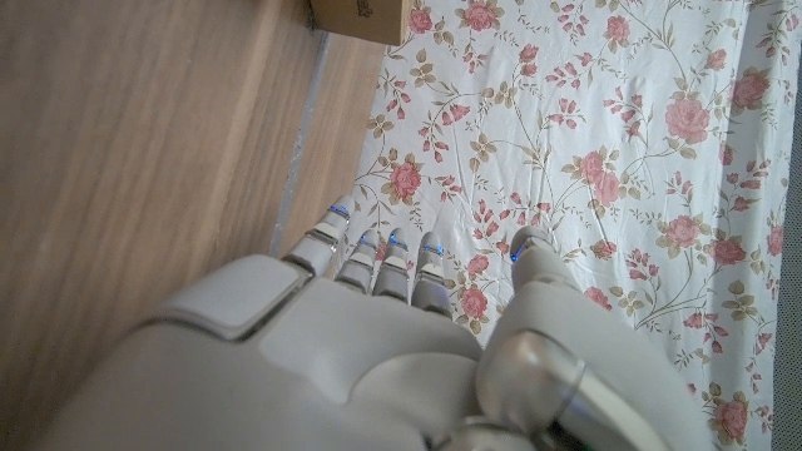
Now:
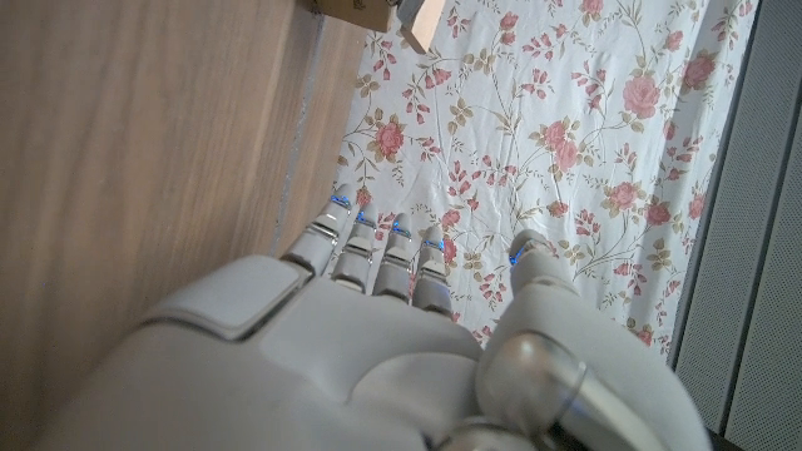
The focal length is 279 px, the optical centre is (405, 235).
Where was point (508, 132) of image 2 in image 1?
[537, 166]
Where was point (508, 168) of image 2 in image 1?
[540, 205]
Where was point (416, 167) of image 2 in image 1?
[436, 208]
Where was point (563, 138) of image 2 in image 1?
[601, 169]
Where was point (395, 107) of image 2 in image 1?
[411, 146]
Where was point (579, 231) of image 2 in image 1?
[633, 274]
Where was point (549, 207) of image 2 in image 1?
[593, 247]
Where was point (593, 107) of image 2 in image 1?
[632, 134]
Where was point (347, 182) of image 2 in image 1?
[360, 228]
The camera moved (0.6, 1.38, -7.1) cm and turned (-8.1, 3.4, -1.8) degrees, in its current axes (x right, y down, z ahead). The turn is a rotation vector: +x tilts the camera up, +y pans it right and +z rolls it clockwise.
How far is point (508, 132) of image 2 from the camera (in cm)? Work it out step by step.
In image 1: (537, 166)
Lens distortion: small
Without the rotation = (537, 166) rotated by (8.1, -3.4, 1.8) degrees = (525, 129)
Shift in x = 525 - 508 = 17 px
Pixels from centre = 525 - 405 = 120 px
Depth = (focal length · move right - pixels from centre · move ahead) / shift = (279 · 0.6 - 120 · (-7.1)) / 17 = (167.4 - (-852)) / 17 = 1019.4 / 17 = 60.0 cm
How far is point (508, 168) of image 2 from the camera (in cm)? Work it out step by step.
In image 1: (540, 205)
Lens distortion: small
Without the rotation = (540, 205) rotated by (8.1, -3.4, 1.8) degrees = (525, 170)
Shift in x = 525 - 508 = 17 px
Pixels from centre = 525 - 405 = 120 px
Depth = (focal length · move right - pixels from centre · move ahead) / shift = (279 · 0.6 - 120 · (-7.1)) / 17 = (167.4 - (-852)) / 17 = 1019.4 / 17 = 60.0 cm
